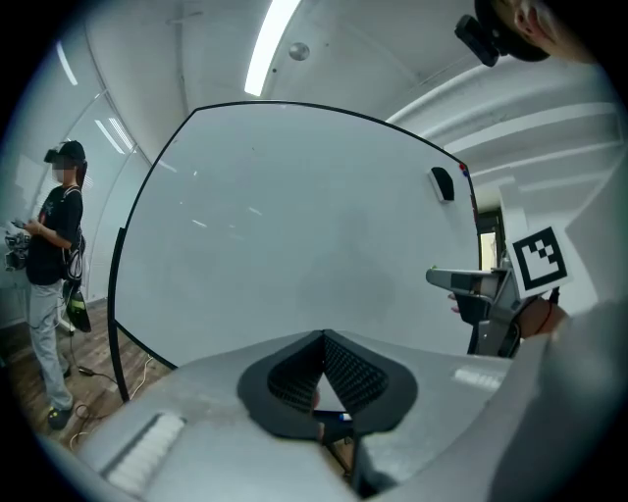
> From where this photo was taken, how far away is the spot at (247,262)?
11.7 inches
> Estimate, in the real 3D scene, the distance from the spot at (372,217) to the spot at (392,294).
7.3 inches
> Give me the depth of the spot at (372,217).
13.1 inches
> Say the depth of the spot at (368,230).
12.8 inches
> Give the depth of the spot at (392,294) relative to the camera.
12.1 inches
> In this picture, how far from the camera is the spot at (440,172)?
13.4 inches
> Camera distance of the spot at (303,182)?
13.2 inches
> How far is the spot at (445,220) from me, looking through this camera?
13.8 inches
